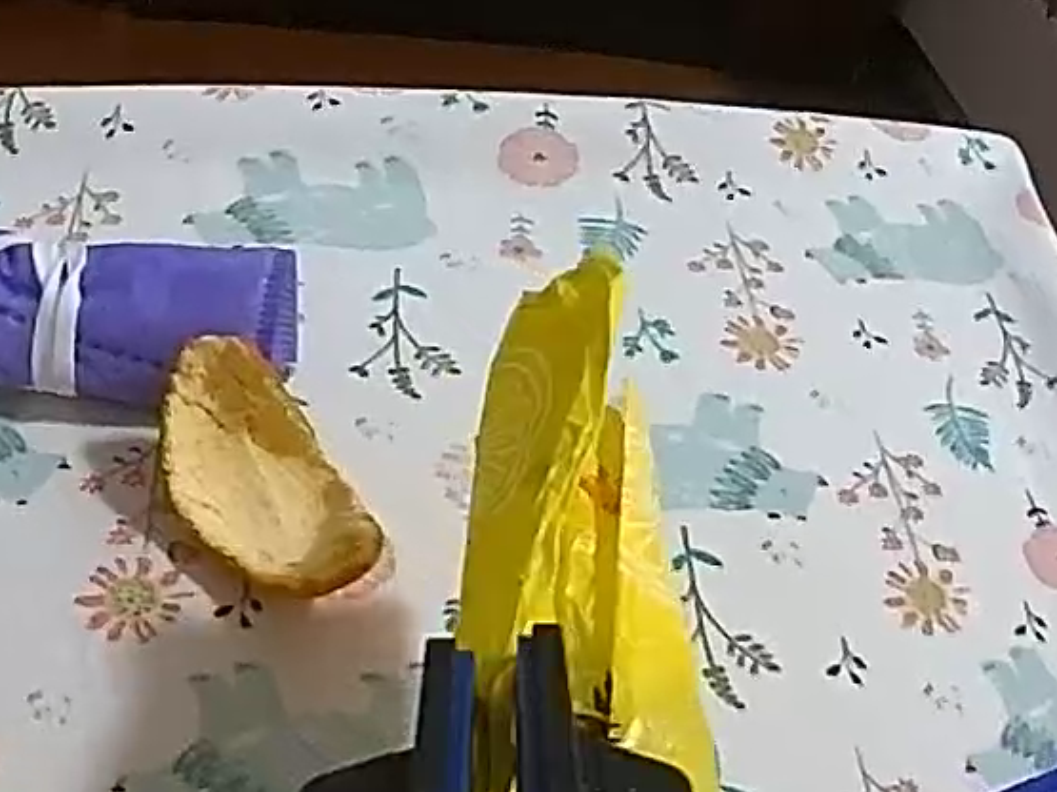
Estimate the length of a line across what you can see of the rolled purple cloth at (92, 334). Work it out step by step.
Real size ≈ 3.6 cm
Edges: (86, 402), (102, 241)
Size in the image = sqrt((102 - 86)^2 + (402 - 241)^2) = 162 px
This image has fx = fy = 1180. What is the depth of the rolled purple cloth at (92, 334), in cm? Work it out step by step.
Depth = focal length * real size / size in the image = 1180 * 3.6 / 162 = 26.2 cm
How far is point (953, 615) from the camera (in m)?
0.245
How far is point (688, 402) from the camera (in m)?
0.285
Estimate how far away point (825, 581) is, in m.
0.249
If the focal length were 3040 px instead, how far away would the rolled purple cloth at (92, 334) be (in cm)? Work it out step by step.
Depth = focal length * real size / size in the image = 3040 * 3.6 / 162 = 67.6 cm
